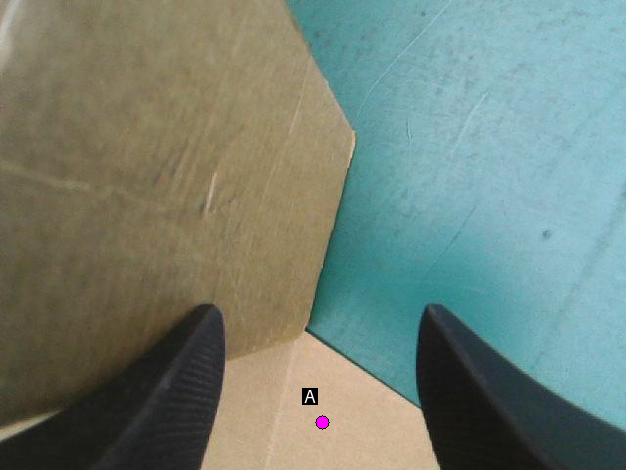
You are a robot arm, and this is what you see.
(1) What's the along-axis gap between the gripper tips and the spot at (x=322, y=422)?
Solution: 8.0 cm.
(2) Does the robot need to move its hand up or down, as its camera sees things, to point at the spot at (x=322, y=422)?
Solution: Down.
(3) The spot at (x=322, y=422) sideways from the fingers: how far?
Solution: Right by 0.4 cm.
